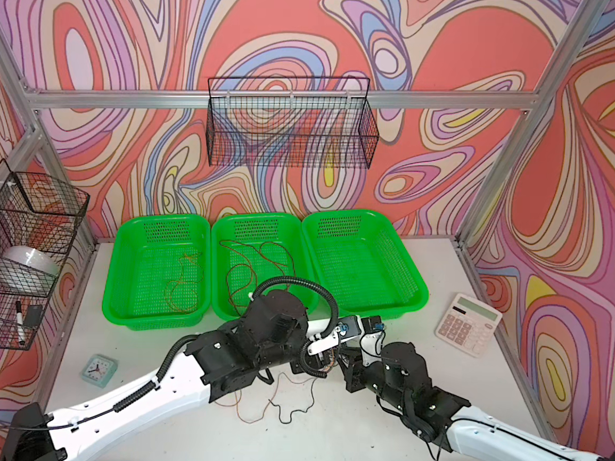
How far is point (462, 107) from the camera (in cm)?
98.0
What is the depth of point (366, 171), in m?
1.117
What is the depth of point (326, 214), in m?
1.185
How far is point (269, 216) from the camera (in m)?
1.180
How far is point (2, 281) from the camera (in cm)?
74.0
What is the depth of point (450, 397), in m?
0.637
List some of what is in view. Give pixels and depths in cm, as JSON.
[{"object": "small green alarm clock", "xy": [99, 370], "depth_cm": 91.9}]
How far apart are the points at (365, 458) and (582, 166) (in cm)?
76.4
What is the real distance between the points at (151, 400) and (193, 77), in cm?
76.1
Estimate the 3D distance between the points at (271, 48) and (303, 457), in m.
0.893
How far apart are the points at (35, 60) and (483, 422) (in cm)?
111.1
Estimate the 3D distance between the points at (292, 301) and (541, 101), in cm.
85.6
